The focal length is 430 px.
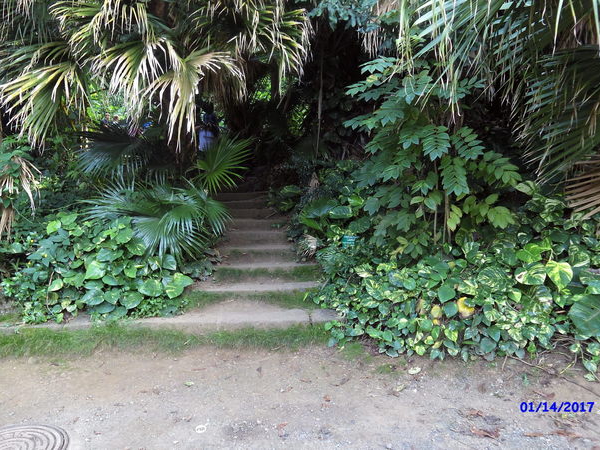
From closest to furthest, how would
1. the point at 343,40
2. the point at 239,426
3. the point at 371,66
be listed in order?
the point at 239,426 < the point at 371,66 < the point at 343,40

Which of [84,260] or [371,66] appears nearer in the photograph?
[371,66]

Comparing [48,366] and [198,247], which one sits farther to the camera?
[198,247]

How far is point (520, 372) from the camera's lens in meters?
3.40

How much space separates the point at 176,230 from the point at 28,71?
2189 mm

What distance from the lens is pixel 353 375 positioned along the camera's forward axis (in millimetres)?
3490

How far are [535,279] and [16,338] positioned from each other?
4463 millimetres

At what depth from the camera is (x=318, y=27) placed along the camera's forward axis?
5783mm

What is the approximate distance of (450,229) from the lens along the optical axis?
12.9 feet

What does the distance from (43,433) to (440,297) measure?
3.03 meters

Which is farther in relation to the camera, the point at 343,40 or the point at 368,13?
the point at 343,40

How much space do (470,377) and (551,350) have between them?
0.67 meters

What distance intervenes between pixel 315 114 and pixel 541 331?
15.1 feet

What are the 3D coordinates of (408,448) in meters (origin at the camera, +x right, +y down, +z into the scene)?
(0.64, 1.33, 2.64)

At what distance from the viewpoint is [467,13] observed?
2.89 meters

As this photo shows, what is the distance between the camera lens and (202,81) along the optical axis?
4626 millimetres

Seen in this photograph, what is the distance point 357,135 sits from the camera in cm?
649

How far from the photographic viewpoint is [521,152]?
14.4ft

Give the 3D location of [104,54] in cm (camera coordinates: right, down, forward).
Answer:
(-182, -158, 392)

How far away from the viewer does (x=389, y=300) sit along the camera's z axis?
380 centimetres

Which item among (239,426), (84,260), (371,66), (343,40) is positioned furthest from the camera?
(343,40)

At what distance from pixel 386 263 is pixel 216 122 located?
19.1 ft

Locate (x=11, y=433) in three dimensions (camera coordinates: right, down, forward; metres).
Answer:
(-1.91, 1.38, 2.75)
